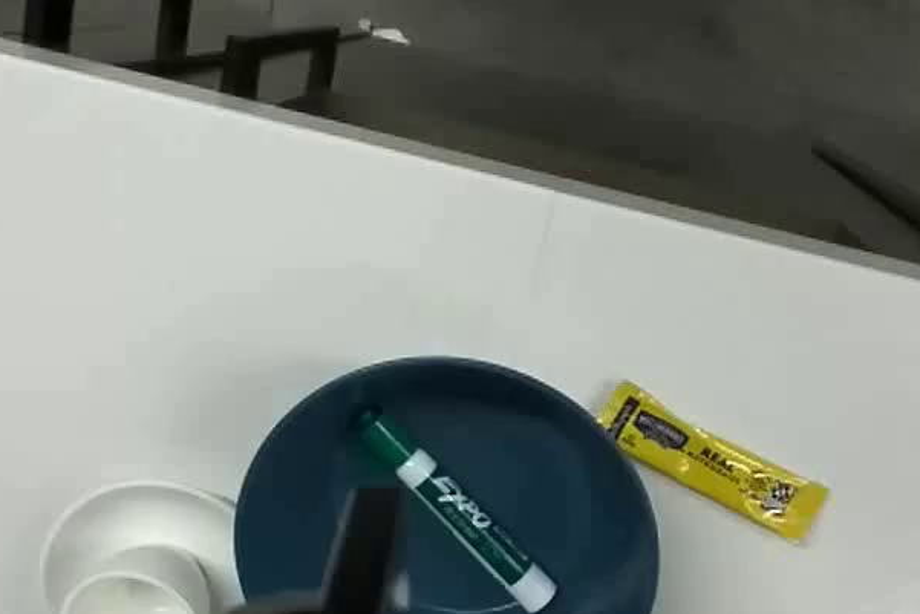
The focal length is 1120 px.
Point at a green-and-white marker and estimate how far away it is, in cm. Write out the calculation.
Position in the image: (463, 515)
Edge pixels: (366, 418), (549, 605)
Size in the image = sqrt((549 - 366)**2 + (605 - 418)**2) = 262 px
Actual size ~ 12.2 cm
Distance from the camera = focal length * actual size / size in the image = 1120 * 12.2 / 262 = 52.2 cm
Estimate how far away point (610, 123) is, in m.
1.362
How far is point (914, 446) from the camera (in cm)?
49.6
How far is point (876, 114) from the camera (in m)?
1.333
